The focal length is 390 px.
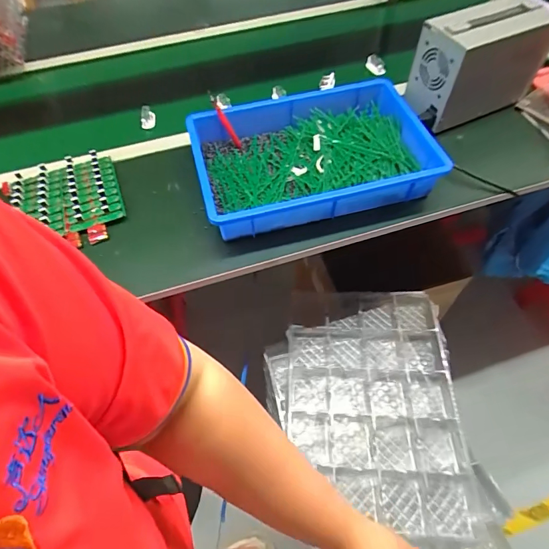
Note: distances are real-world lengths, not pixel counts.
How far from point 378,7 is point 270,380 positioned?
1.101 metres

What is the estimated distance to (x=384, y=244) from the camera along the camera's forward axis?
1198mm

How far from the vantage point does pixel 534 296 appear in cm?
147.3

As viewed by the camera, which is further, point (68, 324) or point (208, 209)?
point (208, 209)

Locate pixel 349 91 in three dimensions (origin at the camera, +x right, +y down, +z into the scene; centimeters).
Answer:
(15.9, -38.7, 82.3)

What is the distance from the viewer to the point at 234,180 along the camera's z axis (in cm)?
77.2

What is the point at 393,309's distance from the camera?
880 millimetres

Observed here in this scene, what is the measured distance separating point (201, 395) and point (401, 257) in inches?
40.51

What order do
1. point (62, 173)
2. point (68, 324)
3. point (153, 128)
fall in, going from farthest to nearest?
point (153, 128) → point (62, 173) → point (68, 324)

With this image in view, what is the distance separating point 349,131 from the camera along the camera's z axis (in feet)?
2.610

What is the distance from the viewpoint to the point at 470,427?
1.232 metres

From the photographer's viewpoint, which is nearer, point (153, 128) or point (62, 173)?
point (62, 173)

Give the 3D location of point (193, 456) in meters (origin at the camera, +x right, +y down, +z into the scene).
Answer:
(-0.068, 0.153, 0.327)

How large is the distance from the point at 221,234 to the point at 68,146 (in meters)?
0.585

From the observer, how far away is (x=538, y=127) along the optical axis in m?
0.884

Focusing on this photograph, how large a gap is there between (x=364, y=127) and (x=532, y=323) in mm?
1209

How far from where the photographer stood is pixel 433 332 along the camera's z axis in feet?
2.663

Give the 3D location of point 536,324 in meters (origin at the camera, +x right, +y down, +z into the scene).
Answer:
(1.025, 0.196, 1.525)

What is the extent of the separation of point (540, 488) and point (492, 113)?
1041 mm

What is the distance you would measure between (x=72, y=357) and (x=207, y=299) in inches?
34.20

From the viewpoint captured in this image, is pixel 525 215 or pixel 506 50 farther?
pixel 525 215

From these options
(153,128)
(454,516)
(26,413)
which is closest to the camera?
(26,413)

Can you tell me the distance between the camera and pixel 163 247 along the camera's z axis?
73.5 centimetres
